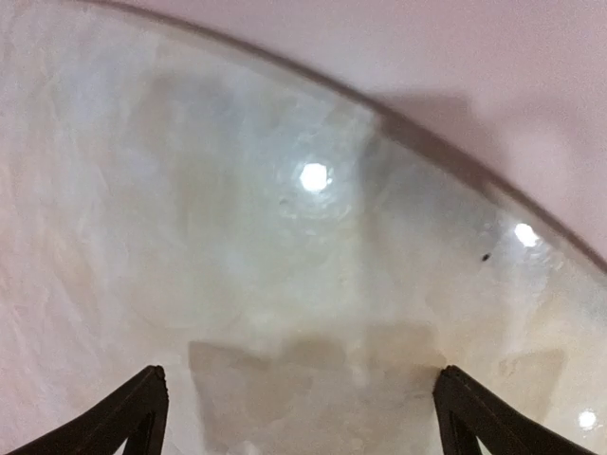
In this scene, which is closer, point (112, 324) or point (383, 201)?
point (383, 201)

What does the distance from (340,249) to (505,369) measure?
73 millimetres

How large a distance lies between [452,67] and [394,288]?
0.07 metres

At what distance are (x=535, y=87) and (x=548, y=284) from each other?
6.3cm

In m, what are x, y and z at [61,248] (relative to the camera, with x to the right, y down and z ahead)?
(-0.110, 0.012, 0.120)

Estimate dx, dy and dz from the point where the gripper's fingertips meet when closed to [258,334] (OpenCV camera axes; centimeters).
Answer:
(-1.5, -1.5, 1.2)

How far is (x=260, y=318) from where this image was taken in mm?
103

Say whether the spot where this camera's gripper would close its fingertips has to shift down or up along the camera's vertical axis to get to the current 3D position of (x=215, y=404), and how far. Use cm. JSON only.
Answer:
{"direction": "down", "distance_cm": 2.0}

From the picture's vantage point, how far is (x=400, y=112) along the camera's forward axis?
0.284ft

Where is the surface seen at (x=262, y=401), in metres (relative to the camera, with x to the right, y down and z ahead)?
(-0.015, 0.067, 0.108)

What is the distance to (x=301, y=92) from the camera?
9.1 centimetres

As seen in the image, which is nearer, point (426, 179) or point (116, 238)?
point (426, 179)

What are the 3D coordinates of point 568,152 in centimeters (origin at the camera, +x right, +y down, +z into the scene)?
(8.5, -2.2, 7.6)

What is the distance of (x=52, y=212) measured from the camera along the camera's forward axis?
11.9cm

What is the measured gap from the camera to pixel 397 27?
0.272ft

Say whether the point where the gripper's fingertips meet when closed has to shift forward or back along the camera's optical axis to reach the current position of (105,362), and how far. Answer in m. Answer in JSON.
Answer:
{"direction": "forward", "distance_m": 0.031}

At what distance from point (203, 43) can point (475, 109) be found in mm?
90

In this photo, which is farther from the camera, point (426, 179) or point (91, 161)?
point (91, 161)

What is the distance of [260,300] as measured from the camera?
10.2cm

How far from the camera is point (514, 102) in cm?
7.9

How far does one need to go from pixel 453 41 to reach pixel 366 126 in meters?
0.04

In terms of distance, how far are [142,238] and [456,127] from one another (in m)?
0.11

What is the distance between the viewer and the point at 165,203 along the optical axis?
0.10 meters

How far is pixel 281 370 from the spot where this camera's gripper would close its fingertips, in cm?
1.4

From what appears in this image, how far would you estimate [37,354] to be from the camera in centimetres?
13.8
